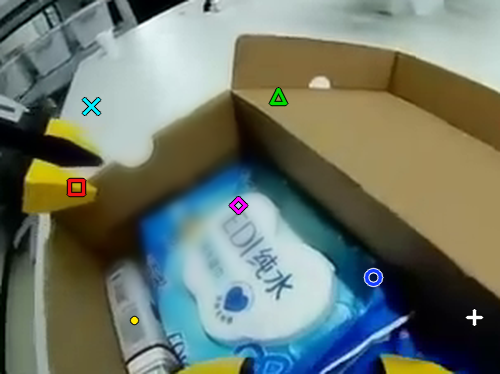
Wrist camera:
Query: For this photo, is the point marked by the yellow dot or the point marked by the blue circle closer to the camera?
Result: The point marked by the blue circle
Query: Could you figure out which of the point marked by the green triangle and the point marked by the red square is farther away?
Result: The point marked by the green triangle
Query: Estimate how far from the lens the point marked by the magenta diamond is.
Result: Around 22.7 cm
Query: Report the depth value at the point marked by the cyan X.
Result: Around 68.0 cm
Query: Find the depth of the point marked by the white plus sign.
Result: Around 8.9 cm
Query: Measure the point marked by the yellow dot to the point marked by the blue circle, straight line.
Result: Around 14.4 cm
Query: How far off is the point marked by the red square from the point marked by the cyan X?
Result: Around 57.4 cm
